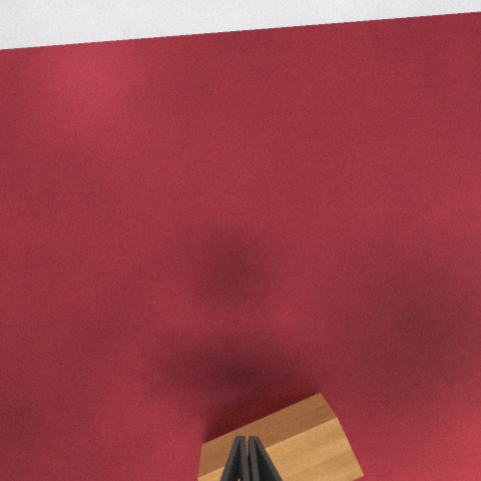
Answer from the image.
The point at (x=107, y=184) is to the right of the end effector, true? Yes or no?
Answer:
no
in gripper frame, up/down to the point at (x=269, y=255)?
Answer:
up 4.4 cm
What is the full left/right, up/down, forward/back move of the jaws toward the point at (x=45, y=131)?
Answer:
left 9.0 cm, up 9.7 cm, forward 9.1 cm
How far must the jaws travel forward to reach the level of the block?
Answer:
1.8 cm
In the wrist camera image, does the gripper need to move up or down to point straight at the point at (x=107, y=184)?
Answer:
up
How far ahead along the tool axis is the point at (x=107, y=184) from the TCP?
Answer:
8.2 cm
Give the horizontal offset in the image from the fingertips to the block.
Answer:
right 1.9 cm
